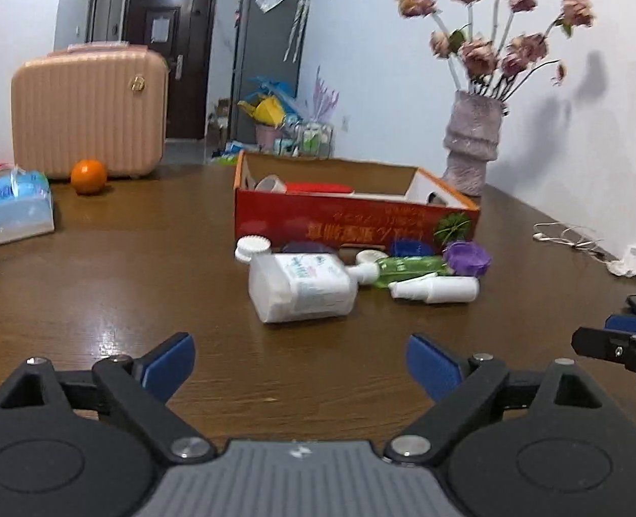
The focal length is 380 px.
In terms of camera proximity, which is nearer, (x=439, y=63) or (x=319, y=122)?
(x=439, y=63)

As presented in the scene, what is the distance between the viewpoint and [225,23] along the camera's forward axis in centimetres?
407.9

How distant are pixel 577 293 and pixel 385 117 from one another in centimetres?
143.6

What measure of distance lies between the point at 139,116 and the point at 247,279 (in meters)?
0.413

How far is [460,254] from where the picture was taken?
42.2 centimetres

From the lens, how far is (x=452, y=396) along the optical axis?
79mm

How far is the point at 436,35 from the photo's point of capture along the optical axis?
0.750 metres

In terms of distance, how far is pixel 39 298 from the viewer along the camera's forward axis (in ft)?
0.968

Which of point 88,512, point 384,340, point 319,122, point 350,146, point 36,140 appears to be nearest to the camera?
point 88,512

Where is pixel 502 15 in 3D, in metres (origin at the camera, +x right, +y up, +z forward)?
(0.573, 0.728, 0.868)

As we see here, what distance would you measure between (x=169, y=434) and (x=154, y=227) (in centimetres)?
45.9

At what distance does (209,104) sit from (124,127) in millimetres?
4482

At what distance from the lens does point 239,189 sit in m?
0.426

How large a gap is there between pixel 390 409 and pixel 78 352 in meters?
0.246

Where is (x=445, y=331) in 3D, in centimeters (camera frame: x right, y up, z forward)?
(12.7, -7.3, 35.5)

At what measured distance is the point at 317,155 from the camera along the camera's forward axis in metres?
2.312

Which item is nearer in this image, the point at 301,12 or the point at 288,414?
the point at 288,414

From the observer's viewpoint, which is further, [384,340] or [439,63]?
[439,63]

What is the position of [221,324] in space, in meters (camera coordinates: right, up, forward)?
(-0.084, -0.058, 0.319)

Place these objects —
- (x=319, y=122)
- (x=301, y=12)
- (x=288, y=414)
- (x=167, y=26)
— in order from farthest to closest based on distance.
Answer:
(x=167, y=26) → (x=301, y=12) → (x=319, y=122) → (x=288, y=414)

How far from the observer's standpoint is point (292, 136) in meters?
2.365

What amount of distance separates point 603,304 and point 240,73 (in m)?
3.182

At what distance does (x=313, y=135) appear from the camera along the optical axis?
7.243 feet
